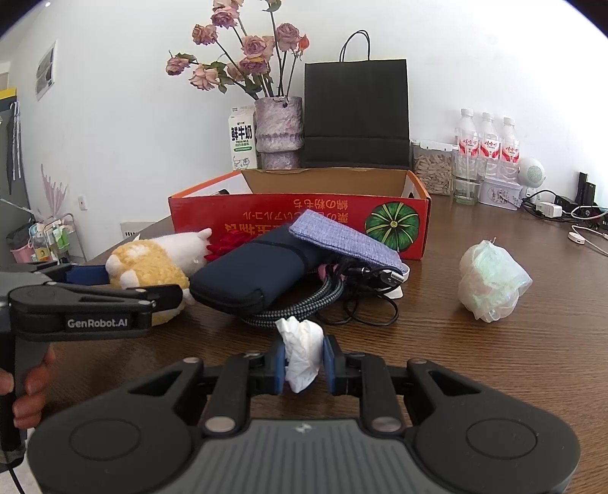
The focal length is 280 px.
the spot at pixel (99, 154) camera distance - 40.5 inches
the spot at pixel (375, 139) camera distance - 23.5 inches
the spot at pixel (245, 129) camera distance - 27.6 inches
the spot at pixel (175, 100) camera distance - 31.8 inches
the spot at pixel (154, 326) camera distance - 8.8 inches
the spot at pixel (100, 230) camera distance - 50.0 inches
